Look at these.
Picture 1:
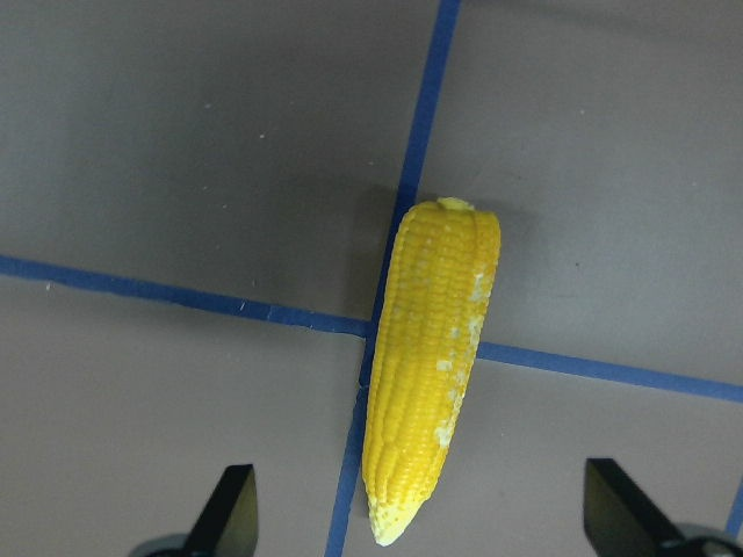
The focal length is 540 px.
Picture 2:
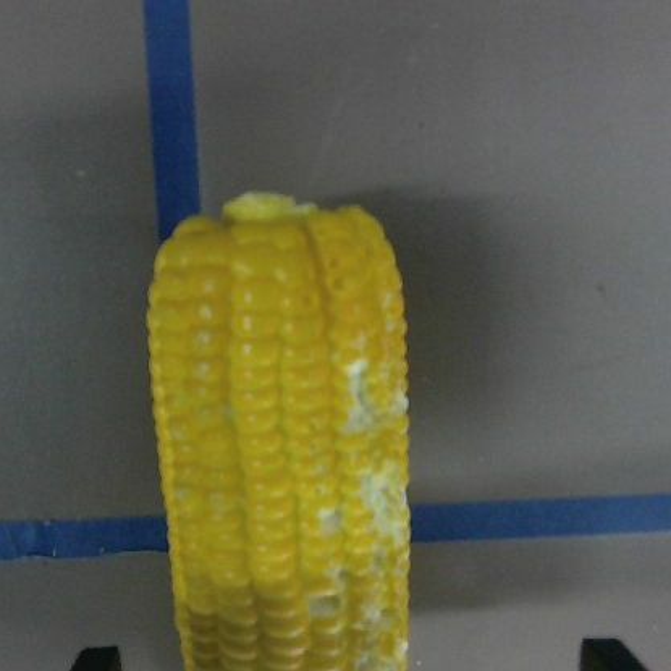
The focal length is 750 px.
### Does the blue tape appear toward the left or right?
left

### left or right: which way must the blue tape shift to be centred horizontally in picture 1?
right

